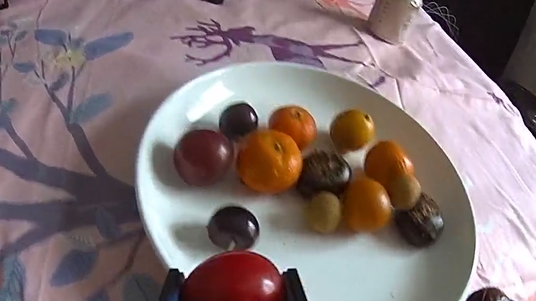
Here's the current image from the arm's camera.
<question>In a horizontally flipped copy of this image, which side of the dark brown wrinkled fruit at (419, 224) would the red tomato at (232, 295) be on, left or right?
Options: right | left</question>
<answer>right</answer>
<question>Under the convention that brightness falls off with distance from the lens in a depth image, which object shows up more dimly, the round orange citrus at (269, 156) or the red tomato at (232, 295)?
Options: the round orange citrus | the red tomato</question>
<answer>the round orange citrus</answer>
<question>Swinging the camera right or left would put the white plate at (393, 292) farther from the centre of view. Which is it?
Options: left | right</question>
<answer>left</answer>
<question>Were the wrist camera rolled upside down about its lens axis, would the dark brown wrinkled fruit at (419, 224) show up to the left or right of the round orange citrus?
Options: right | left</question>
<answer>left</answer>
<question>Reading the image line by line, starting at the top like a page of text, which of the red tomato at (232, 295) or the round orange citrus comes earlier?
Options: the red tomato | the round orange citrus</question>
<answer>the round orange citrus</answer>
